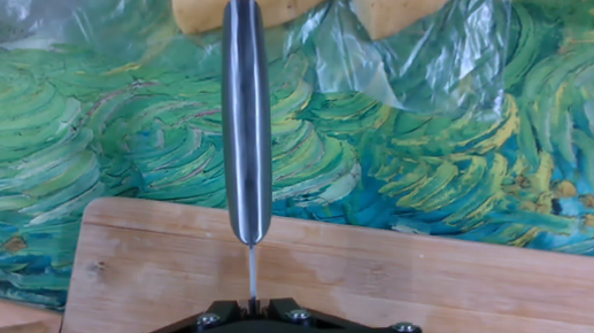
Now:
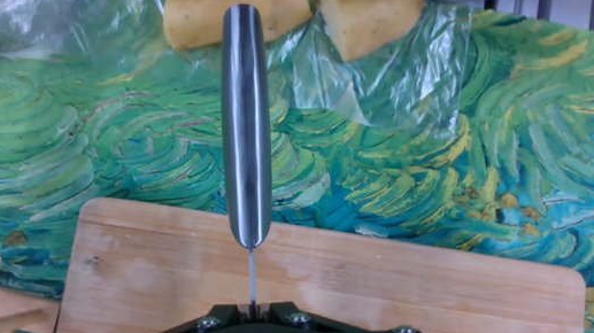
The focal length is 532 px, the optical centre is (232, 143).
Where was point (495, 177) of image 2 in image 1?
[549, 163]
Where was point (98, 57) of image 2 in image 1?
[102, 45]
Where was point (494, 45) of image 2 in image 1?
[539, 17]
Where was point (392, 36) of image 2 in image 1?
[425, 10]
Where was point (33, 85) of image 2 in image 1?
[33, 77]
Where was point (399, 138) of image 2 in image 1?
[437, 122]
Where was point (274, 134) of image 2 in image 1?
[296, 123]
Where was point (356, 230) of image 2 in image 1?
[393, 227]
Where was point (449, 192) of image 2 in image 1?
[498, 181]
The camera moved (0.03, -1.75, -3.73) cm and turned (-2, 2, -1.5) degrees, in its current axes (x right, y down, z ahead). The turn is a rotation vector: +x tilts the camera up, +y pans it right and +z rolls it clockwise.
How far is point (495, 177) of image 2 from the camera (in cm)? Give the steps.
In image 1: (549, 163)
Lens distortion: too large to triangulate
Depth by eye ≈ 36.7 cm
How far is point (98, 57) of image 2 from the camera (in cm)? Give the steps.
In image 1: (102, 45)
Lens distortion: small
With the camera's turn undone = (102, 45) rotated by (2, -2, 1.5) degrees = (84, 21)
Shift in y = 21 − 57 = -36 px
Pixels from centre = 21 − 143 = -122 px
Depth = (focal length × move down − pixels from centre × move ahead) ÷ shift = (532 × (-1.75) − (-122) × (-3.73)) ÷ (-36) = (-931 − 455.06) ÷ (-36) = -1386.06 ÷ (-36) = 38.5 cm
